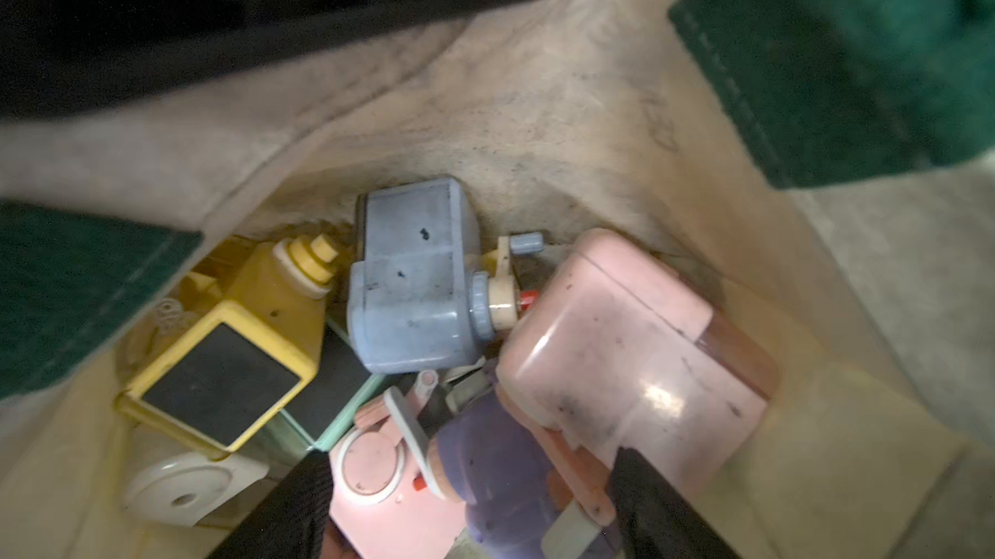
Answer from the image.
Prompt: Suppose someone at the camera is told the yellow sharpener at column 245, row 354 is leftward of the grey-blue sharpener at column 412, row 284. Were they told the truth?
Response: Yes

Prompt: With respect to the yellow sharpener at column 245, row 354, does a rightward slide of the gripper in the camera image move it toward it or away from it?
Response: Away from it

Prompt: Fill the blank with right or left so the sentence is incorrect for the camera view: 'The gripper is not to the ___ of the flat pink sharpener at column 384, row 479.'
Response: Right

